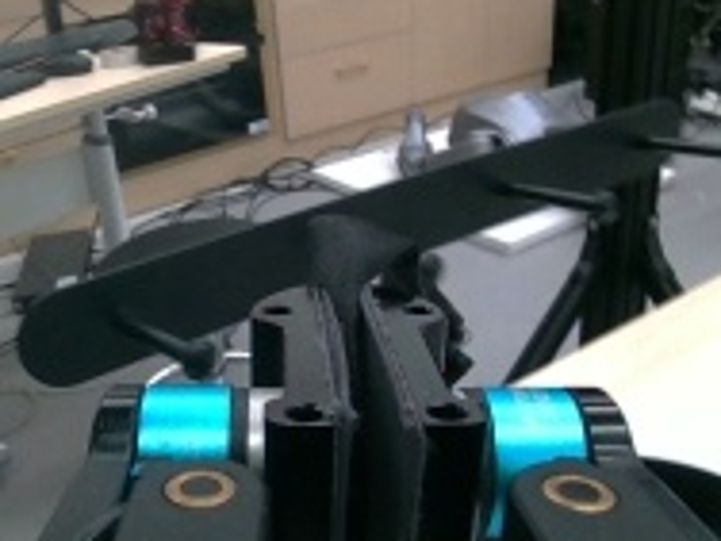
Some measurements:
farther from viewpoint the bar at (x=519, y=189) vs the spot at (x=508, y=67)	the spot at (x=508, y=67)
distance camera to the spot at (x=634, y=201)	1.4 metres
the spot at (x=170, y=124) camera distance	2.7 metres
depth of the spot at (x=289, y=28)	2.8 metres
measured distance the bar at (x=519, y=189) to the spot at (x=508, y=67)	3.3 metres
